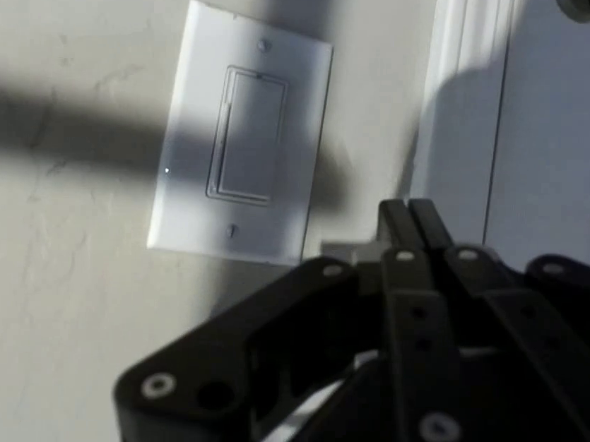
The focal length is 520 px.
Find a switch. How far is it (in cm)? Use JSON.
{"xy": [251, 135], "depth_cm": 26.8}
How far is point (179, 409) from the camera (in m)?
0.083
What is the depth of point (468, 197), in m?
0.335
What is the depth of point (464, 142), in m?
0.333
